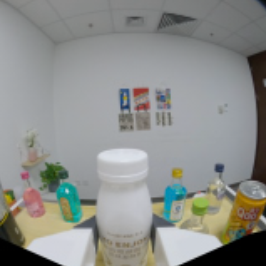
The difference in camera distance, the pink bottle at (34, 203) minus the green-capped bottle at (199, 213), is 9 centimeters.
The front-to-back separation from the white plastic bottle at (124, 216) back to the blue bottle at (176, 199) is 13 centimeters.
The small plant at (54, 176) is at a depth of 120 centimeters.
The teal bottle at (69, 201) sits 21 centimeters from the camera.
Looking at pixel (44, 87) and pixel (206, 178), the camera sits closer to pixel (44, 87).
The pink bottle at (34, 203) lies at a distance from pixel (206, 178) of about 238 centimeters.
